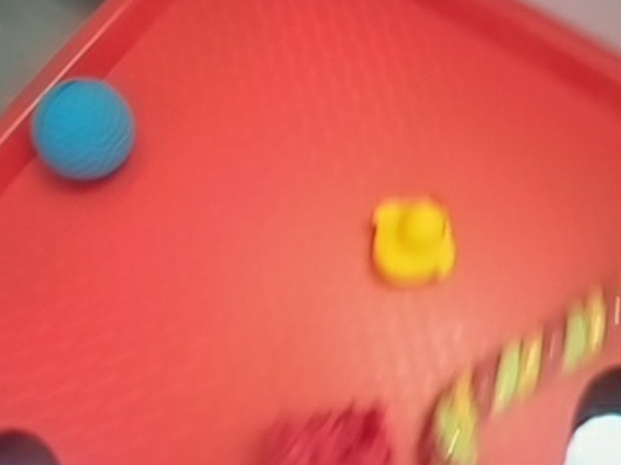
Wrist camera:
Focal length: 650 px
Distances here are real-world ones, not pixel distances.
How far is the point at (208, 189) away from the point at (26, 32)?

Around 13.5 cm.

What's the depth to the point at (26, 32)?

About 31.6 cm from the camera.

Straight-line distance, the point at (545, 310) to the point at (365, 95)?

My estimate is 11.9 cm.

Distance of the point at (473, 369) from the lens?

Close to 24.5 cm.

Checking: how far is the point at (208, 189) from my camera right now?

Approximately 27.1 cm.

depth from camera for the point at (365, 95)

About 28.4 cm.

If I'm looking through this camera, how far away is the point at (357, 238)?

That's 26.4 cm.

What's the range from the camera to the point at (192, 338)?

Estimated at 25.2 cm.

